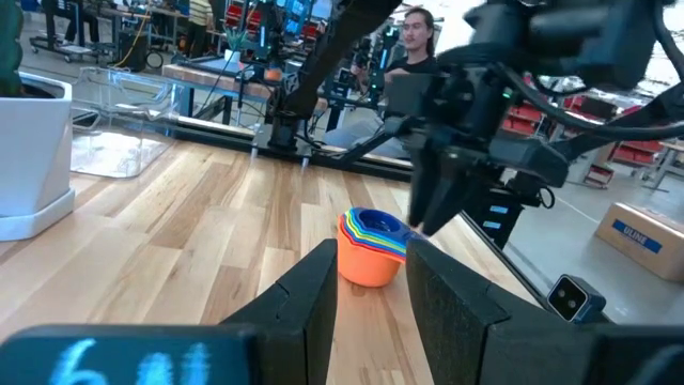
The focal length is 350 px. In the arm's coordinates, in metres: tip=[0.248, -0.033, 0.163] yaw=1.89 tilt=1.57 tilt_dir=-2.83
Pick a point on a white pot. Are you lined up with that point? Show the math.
White pot: pixel (36, 194)
Where the gripper would land if it went straight down: below the picture
Offset right in the picture ~ -0.288 m
Offset up in the picture ~ 0.215 m
Picture right, in the arm's axes = (cos(yaw), sin(yaw)) = (cos(1.89), sin(1.89)) = (-0.314, 0.949)
Picture up, in the arm's axes = (-sin(yaw), cos(yaw)) = (-0.949, -0.314)
Move = offset right * picture right + offset up * picture up = -0.288 * (-0.314, 0.949) + 0.215 * (-0.949, -0.314) = (-0.114, -0.341) m
Target = tip + move = (0.248, -0.033) + (-0.114, -0.341) = (0.134, -0.374) m
Distance to move = sqrt((-0.114)**2 + (-0.341)**2) = 0.360 m
Lined up (within 0.02 m)? 0.360 >= 0.02, so no
